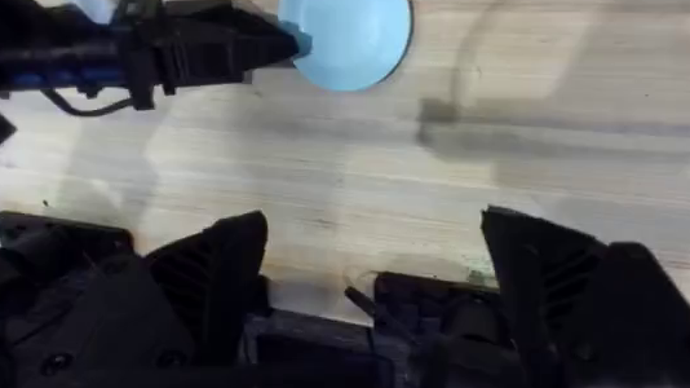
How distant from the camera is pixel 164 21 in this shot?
1.091 feet

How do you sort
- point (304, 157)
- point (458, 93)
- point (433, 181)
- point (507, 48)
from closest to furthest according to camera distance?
point (507, 48) → point (458, 93) → point (433, 181) → point (304, 157)

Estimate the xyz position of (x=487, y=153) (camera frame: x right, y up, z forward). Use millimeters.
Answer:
(121, 35, 394)

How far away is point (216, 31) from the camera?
333mm

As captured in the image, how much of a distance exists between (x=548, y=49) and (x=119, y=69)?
1.027 feet

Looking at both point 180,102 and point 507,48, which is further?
point 180,102

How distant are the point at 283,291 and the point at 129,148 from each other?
22.6 centimetres

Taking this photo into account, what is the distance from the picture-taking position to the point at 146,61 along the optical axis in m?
0.32

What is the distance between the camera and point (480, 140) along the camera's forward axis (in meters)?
0.39

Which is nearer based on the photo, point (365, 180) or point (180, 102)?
point (365, 180)

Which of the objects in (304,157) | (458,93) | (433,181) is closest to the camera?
(458,93)

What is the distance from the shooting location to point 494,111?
0.38m

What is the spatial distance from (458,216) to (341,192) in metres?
0.11

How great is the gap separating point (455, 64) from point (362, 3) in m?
0.09

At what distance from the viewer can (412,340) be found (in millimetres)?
466

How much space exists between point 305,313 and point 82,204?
295 millimetres

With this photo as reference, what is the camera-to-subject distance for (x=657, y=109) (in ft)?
1.12

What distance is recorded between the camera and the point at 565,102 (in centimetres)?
36.0

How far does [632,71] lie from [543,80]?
0.205 ft

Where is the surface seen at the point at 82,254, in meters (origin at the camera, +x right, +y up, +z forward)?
(-0.310, -0.071, 0.579)

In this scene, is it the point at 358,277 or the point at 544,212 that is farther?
the point at 358,277

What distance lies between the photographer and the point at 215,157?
0.49 metres

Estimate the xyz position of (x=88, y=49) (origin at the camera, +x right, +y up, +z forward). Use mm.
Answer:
(-174, 98, 329)
